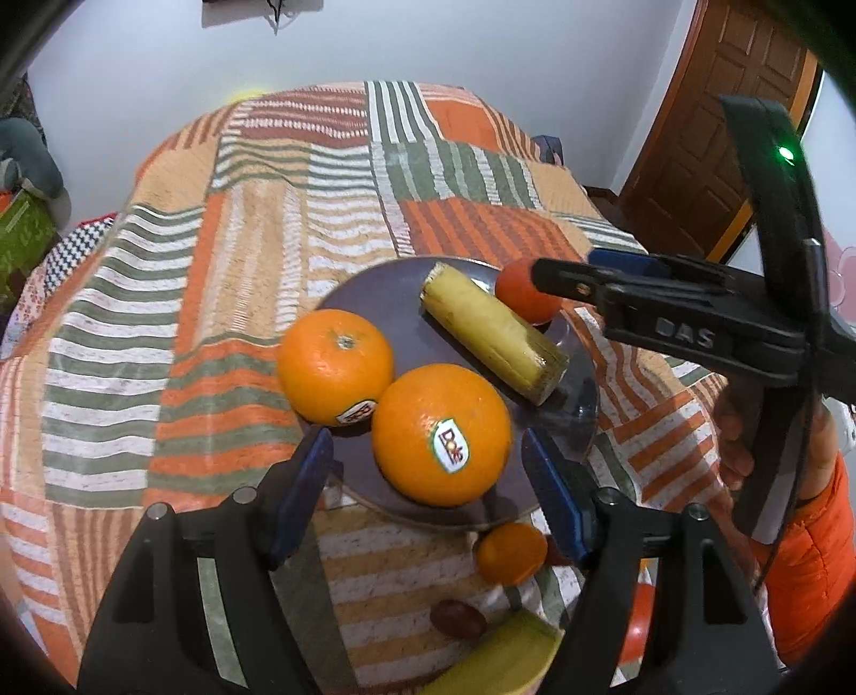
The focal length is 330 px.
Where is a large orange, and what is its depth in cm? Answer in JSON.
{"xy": [441, 425], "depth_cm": 12.6}
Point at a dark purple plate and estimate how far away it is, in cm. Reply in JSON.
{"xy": [384, 293], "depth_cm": 23.0}
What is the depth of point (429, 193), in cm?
34.9
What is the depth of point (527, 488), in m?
0.159
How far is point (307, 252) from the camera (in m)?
0.236
